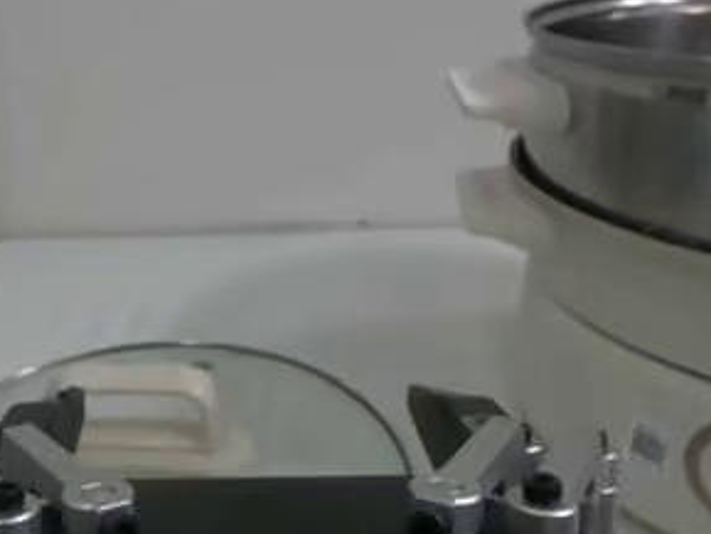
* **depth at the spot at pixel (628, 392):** 38.2 cm
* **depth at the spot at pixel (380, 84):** 70.4 cm
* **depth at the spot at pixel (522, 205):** 41.2 cm
